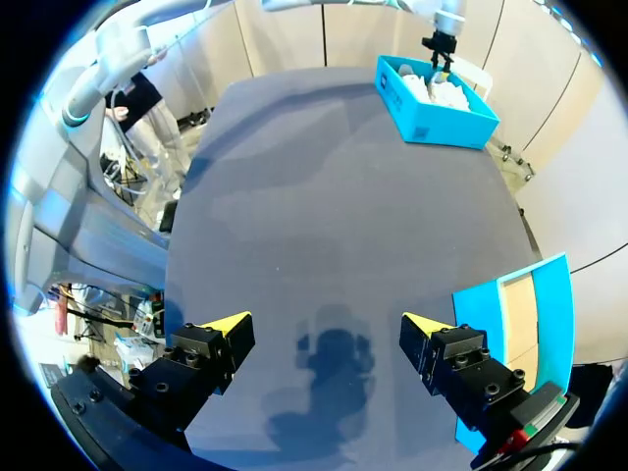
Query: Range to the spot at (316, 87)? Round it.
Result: 62 cm
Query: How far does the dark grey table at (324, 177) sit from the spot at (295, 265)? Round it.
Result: 21 cm
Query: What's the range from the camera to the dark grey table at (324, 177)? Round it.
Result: 46 cm
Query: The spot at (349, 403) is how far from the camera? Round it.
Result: 29 cm
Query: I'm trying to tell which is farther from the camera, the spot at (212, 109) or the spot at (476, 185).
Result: the spot at (212, 109)
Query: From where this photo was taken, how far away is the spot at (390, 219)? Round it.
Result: 42 cm
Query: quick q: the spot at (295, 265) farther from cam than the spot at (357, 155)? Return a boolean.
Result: false
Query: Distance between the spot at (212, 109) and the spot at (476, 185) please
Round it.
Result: 254 cm
